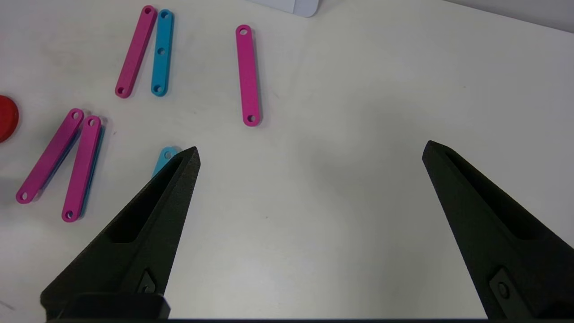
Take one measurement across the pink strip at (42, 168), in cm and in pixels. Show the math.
True span ≈ 12.9 cm
Edges: (21, 203), (81, 110)
Span in pixels = √((81 − 21)² + (203 − 110)²) = 111 px
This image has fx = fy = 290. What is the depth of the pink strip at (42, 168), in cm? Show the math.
Depth = focal length × true span / span in pixels = 290 × 12.9 / 111 = 33.7 cm
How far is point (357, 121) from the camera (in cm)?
34.5
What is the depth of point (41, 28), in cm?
39.8
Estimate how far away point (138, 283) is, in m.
0.073
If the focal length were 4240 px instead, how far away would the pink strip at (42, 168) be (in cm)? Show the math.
Depth = focal length × true span / span in pixels = 4240 × 12.9 / 111 = 492.8 cm
